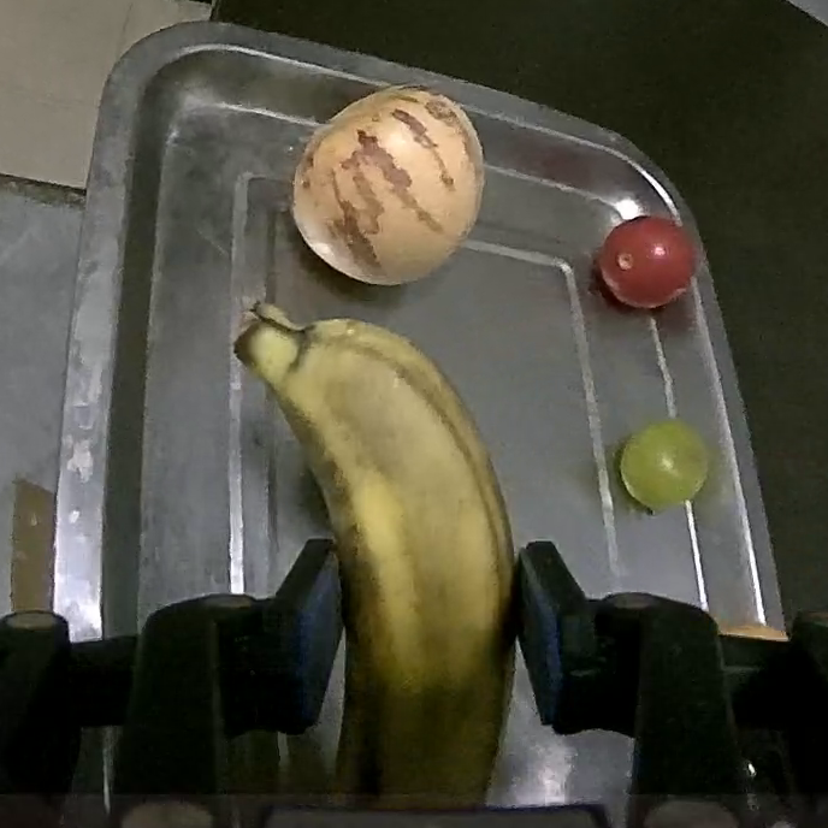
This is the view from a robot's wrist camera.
**Question:** The tan fruit at 390,184 stays where it is. Does the metal tray at 189,494 need to be moved left or right to reach it?
**Answer:** right

**Question:** Is the width of the tan fruit at 390,184 shorter than 10 cm?
**Answer:** yes

**Question:** For reaching the tan fruit at 390,184, does the metal tray at 189,494 go up or down in the picture?
**Answer:** up

